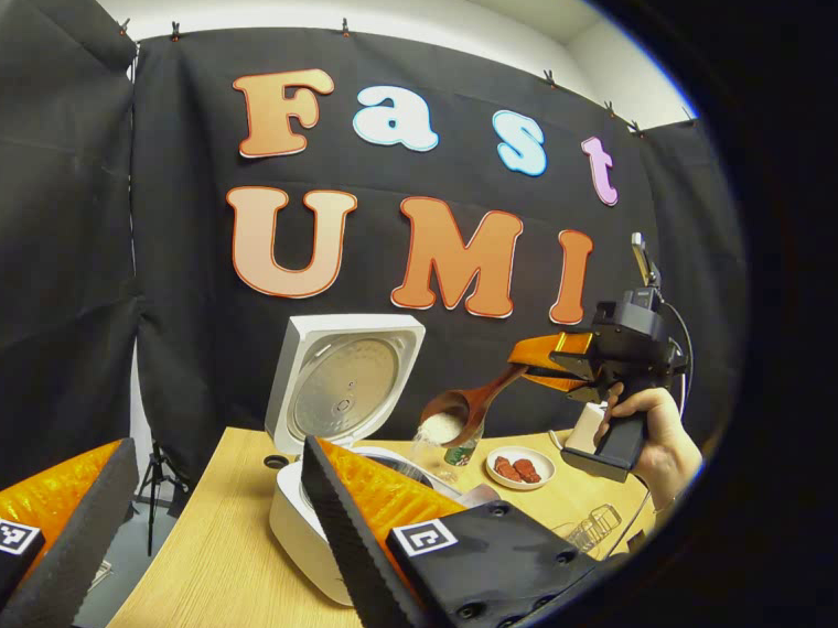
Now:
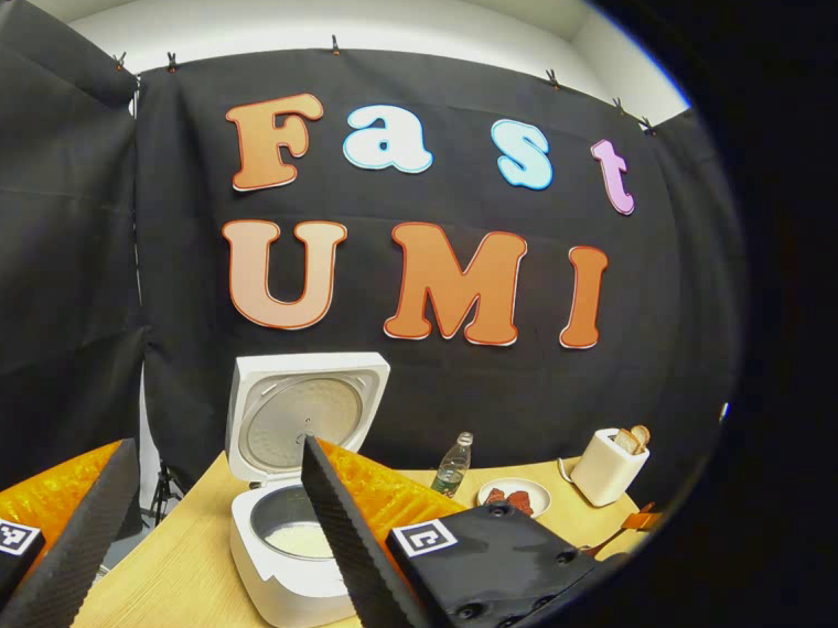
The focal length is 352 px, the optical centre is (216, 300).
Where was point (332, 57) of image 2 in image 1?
[341, 38]
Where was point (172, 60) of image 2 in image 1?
[176, 29]
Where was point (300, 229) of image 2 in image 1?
[309, 198]
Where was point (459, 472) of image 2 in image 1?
[474, 439]
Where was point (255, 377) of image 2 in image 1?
[314, 336]
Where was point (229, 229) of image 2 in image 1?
[235, 195]
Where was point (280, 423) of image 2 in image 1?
[325, 388]
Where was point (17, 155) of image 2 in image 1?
[22, 106]
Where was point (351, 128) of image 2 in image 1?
[360, 104]
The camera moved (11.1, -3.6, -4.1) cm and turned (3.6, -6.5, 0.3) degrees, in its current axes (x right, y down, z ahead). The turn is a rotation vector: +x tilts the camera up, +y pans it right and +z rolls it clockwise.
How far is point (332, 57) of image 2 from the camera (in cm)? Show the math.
Match in image 1: (341, 38)
Lens distortion: too large to triangulate
Estimated depth ~ 77.1 cm
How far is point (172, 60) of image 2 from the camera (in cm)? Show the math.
Match in image 1: (176, 29)
Lens distortion: too large to triangulate
Estimated depth ~ 94.5 cm
